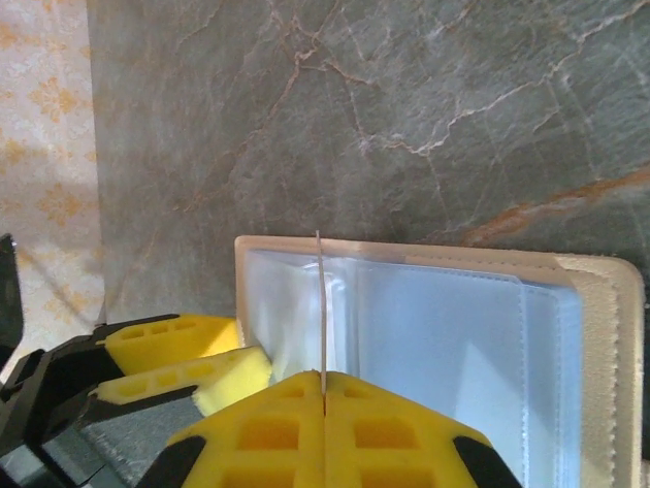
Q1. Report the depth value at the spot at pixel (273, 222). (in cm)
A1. 19 centimetres

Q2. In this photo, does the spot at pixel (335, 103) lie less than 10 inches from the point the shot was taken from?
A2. yes

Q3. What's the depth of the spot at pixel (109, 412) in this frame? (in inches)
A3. 5 inches

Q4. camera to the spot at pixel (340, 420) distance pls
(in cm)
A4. 7 centimetres

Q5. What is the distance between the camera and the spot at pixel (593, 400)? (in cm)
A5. 8 centimetres

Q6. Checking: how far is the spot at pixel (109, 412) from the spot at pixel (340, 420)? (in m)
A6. 0.10 metres

